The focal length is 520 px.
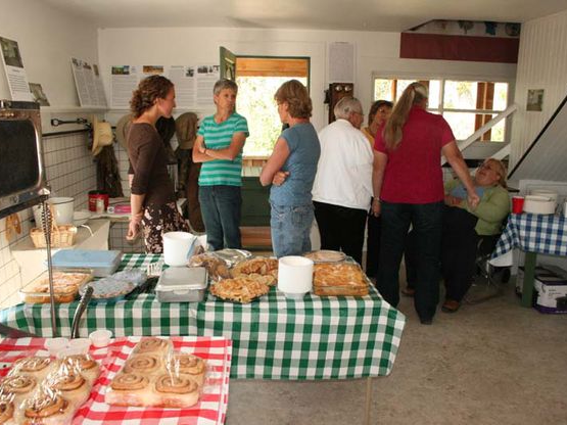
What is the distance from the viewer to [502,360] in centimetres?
306

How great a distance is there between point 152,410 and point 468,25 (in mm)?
5149

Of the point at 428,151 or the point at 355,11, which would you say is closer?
the point at 428,151

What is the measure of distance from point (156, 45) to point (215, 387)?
451cm

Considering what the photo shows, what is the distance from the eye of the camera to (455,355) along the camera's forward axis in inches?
122

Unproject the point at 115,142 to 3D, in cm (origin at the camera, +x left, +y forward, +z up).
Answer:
(167, 517, 70)

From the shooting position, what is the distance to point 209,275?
6.76ft

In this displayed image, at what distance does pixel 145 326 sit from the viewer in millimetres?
1840

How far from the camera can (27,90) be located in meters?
3.27

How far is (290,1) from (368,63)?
1.62 meters

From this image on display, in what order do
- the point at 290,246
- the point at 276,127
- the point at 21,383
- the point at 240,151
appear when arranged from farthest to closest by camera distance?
the point at 276,127
the point at 240,151
the point at 290,246
the point at 21,383

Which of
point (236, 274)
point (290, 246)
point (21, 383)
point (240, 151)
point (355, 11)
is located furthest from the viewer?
point (355, 11)

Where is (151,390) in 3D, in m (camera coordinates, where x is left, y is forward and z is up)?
(0.30, 1.19, -0.41)

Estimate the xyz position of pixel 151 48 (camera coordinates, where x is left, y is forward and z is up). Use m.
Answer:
(1.30, 5.12, 1.62)

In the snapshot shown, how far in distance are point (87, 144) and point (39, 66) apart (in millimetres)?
1058

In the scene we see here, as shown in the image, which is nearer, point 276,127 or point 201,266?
point 201,266

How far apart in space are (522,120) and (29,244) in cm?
409

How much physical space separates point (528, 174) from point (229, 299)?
3.78 m

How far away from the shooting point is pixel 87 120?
15.0 feet

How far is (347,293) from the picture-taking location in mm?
1926

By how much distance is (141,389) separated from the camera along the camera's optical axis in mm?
1188

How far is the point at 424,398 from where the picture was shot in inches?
103

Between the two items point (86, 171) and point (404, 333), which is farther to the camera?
point (86, 171)
